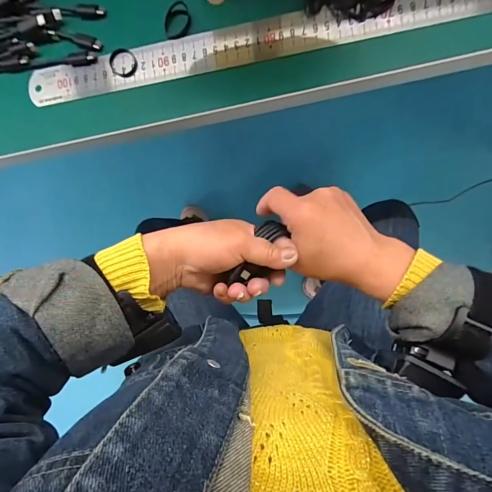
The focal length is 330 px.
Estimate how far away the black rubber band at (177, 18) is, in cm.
30.3
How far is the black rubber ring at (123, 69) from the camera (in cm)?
31.3
